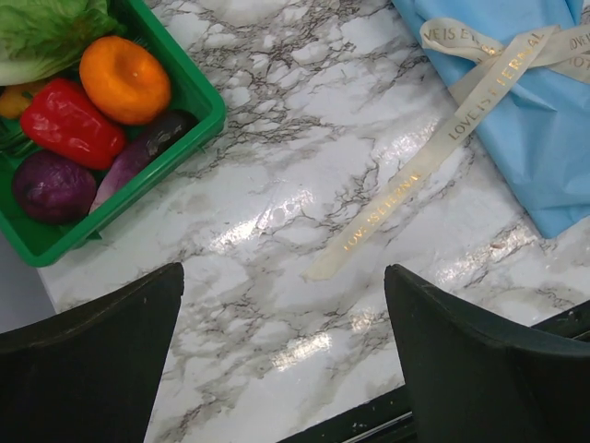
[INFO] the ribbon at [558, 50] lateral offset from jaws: Right: 23.9 cm
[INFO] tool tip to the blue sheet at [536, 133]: 30.7 cm
